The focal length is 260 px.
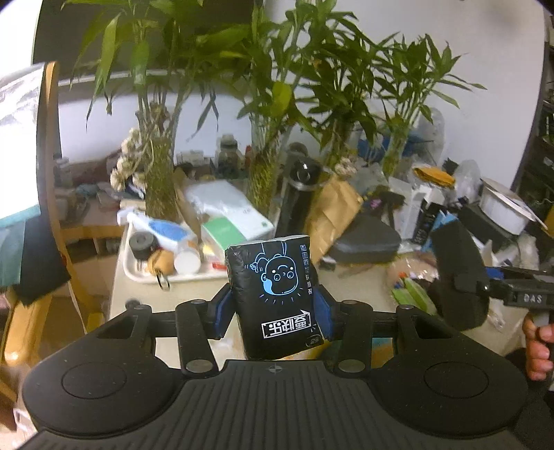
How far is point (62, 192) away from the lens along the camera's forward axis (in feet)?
2.257

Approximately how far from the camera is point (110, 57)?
291 mm

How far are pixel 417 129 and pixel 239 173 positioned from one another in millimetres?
1093

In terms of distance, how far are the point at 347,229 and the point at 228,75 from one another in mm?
460

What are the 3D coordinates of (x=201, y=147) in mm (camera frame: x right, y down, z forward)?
(-314, -356, 1036)

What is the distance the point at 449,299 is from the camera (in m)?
0.224

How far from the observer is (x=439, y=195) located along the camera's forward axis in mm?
686

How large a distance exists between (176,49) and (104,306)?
923mm

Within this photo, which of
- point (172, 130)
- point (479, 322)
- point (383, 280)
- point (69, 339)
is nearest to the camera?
point (479, 322)

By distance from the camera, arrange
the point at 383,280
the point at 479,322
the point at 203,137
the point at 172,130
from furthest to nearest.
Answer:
the point at 203,137 > the point at 383,280 > the point at 172,130 > the point at 479,322

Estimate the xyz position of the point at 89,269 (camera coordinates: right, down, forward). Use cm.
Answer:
(-68.6, 14.6, 76.6)

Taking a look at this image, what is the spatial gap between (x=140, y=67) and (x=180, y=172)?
345mm

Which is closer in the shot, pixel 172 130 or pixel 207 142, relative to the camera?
pixel 172 130

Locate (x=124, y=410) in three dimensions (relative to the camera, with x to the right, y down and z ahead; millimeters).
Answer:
(-33, 40, 39)

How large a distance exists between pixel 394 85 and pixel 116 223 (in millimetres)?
1066

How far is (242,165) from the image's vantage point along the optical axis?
959mm

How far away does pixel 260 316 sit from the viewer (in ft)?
0.400

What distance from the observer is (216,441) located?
36 millimetres

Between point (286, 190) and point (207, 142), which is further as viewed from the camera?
point (207, 142)

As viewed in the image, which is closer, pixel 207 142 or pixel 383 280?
pixel 383 280

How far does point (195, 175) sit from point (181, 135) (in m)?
0.282

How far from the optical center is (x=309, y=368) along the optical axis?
0.061 meters

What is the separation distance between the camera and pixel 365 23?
0.890 meters
